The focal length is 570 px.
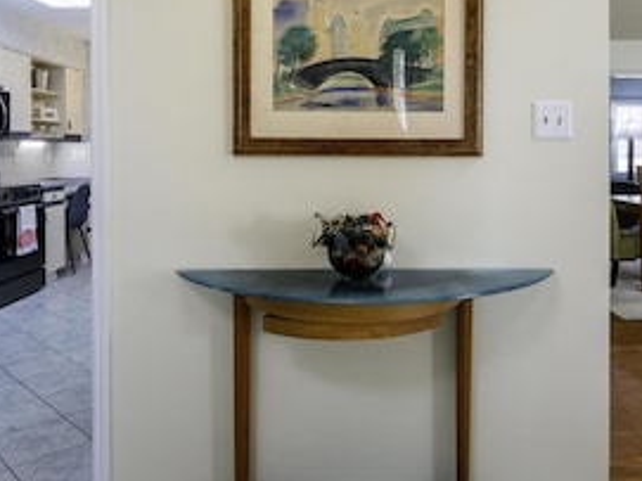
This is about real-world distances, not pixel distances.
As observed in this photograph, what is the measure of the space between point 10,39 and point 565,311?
5.37 metres

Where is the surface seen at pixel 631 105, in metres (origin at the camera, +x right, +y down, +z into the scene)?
(5.85, -2.56, 10.06)

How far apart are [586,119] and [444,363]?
952 mm

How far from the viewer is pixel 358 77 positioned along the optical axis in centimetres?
184

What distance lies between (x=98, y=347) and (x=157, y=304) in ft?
0.79

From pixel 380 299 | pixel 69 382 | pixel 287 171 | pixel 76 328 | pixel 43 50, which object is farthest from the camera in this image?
pixel 43 50

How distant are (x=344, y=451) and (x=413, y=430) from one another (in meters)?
0.24

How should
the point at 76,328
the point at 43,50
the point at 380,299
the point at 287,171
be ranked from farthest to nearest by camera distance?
1. the point at 43,50
2. the point at 76,328
3. the point at 287,171
4. the point at 380,299

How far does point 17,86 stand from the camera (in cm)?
521

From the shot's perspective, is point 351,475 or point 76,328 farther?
point 76,328

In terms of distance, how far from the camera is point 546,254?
75.3 inches

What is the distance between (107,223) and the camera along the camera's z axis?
6.43ft

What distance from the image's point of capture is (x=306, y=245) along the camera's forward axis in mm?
1959

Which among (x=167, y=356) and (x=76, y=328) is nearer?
(x=167, y=356)

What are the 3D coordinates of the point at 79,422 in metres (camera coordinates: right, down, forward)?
(-1.06, 0.78, 2.79)

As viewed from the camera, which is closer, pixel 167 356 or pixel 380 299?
pixel 380 299

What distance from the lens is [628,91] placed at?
10027 millimetres

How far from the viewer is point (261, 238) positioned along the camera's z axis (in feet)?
6.42

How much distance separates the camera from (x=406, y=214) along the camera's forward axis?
192 centimetres

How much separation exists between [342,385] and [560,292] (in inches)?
31.5

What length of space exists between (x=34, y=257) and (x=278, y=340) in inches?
148

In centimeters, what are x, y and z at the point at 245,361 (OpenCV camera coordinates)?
(-22, 36, 189)

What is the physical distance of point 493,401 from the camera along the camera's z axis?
2.00 metres
